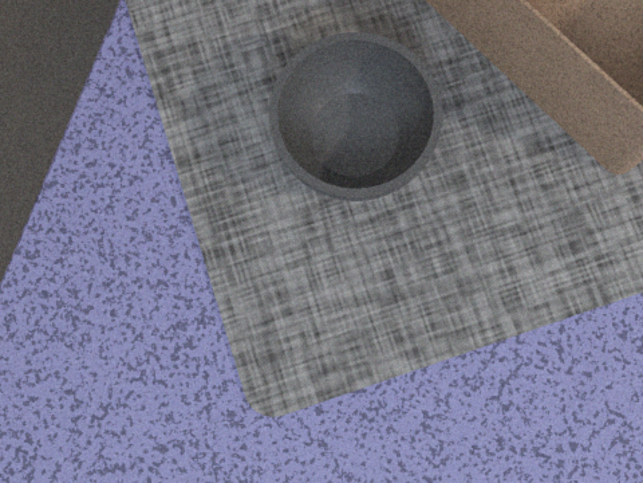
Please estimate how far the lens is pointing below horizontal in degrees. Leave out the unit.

78

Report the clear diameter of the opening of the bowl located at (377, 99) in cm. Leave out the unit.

7

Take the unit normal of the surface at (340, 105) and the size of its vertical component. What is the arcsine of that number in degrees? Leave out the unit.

90

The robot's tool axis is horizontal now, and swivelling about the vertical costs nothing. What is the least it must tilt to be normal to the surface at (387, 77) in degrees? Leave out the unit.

34

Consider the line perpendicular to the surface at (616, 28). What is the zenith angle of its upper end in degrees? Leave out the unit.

0

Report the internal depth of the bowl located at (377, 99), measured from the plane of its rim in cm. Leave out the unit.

3

